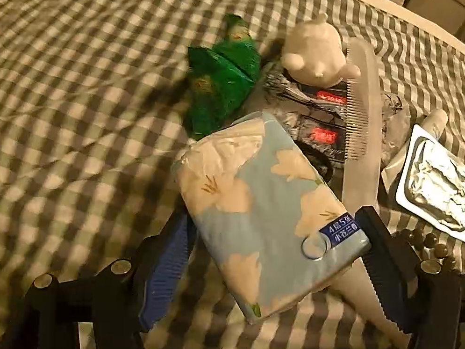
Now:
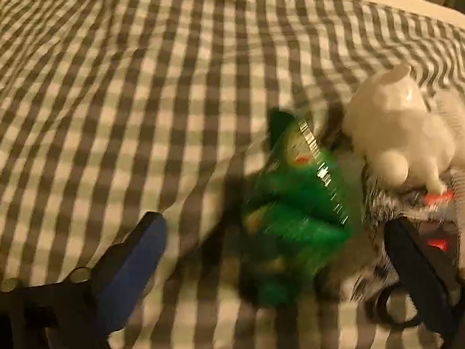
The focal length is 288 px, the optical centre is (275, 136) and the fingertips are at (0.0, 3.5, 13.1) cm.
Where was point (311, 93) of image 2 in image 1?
[270, 35]
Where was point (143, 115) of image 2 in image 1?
[157, 24]
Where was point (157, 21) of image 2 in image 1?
out of view
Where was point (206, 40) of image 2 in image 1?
out of view
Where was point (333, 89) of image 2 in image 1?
[285, 34]
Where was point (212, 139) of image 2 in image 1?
[196, 44]
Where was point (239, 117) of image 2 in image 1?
[217, 36]
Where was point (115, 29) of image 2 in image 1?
out of view
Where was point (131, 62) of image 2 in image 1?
out of view
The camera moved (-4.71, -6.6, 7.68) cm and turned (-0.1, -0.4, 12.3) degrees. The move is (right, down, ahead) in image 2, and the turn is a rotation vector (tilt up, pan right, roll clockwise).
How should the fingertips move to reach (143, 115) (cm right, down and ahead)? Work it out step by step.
In image 1: (157, 24)
Lens distortion: too large to triangulate
Estimated depth: about 16.1 cm
Right of the camera: about -8.0 cm
Down from the camera: about -1.3 cm
From the fingertips = (right, down, depth) - fingertips = (-8.0, -1.3, 16.1) - (0.0, 3.5, 13.1) = (-8.0, -4.8, 3.0) cm
Between the fingers? no
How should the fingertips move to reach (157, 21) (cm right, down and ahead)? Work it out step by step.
In image 1: out of view, so can't triangulate
Estimated depth: about 20.4 cm
Right of the camera: about -9.4 cm
Down from the camera: about -9.1 cm
From the fingertips = (right, down, depth) - fingertips = (-9.4, -9.1, 20.4) - (0.0, 3.5, 13.1) = (-9.4, -12.6, 7.3) cm
Between the fingers? no
